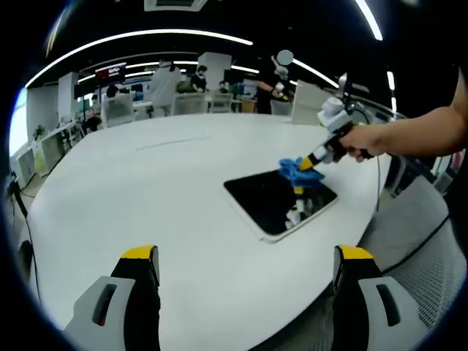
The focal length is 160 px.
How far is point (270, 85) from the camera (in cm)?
143.3
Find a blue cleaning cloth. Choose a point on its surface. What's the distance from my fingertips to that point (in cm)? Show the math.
Where the fingertips would meet: at (239, 238), depth ~ 12.4 cm
Blue cleaning cloth: at (309, 178), depth ~ 35.9 cm
Forward = object depth - fingertip depth = 35.9 - 12.4 = 23.5 cm
Right of the fingertips ~ 17.0 cm
Down from the fingertips ~ -4.9 cm
Distance = sqrt(forward**2 + right**2 + down**2) = sqrt(23.5**2 + 17.0**2 + (-4.9)**2) = 29.4 cm
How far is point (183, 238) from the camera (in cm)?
19.7
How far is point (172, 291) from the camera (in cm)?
12.7
